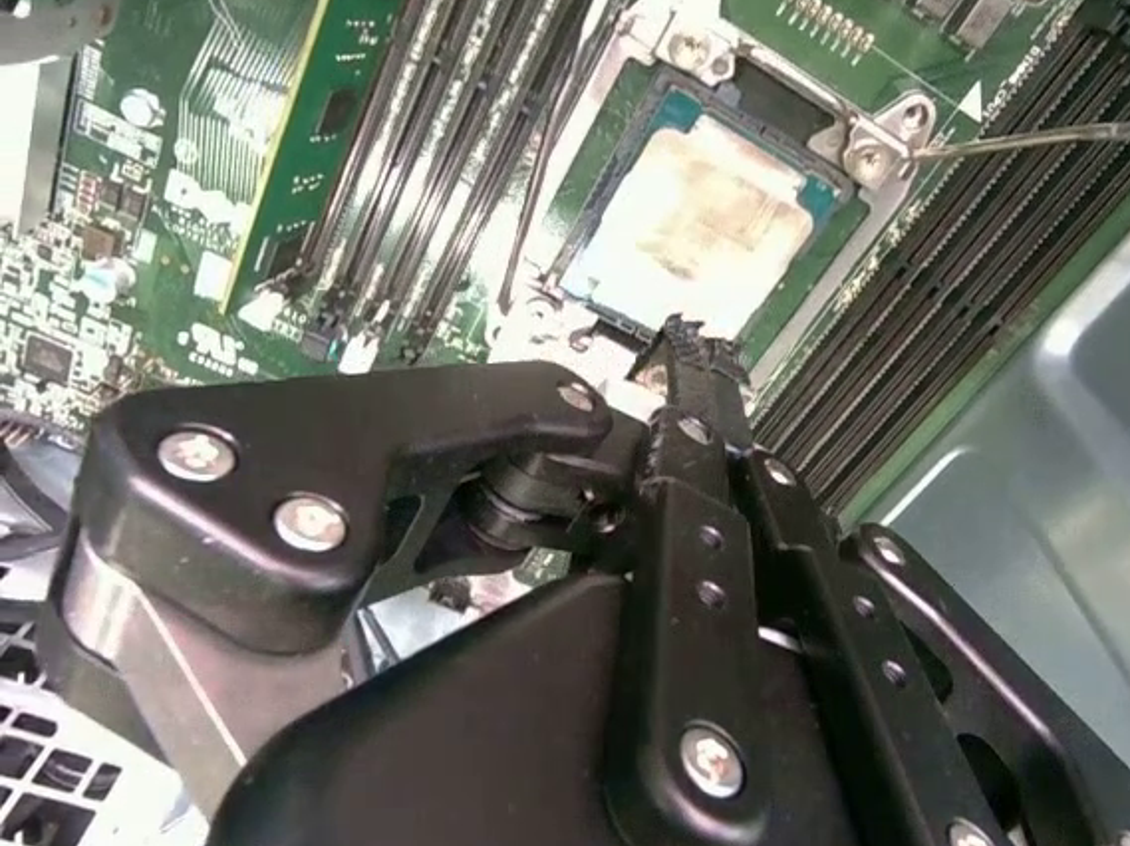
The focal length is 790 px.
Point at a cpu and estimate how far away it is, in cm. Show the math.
Pixel: (696, 229)
Endpoints: (645, 324), (753, 144)
Span in pixels = √((753 - 645)² + (324 - 144)²) = 210 px
Actual span ≈ 4.8 cm
Depth = focal length · actual span / span in pixels = 790 · 4.8 / 210 = 18.1 cm
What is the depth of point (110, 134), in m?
0.174
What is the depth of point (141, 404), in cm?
7.1
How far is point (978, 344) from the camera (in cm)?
20.1
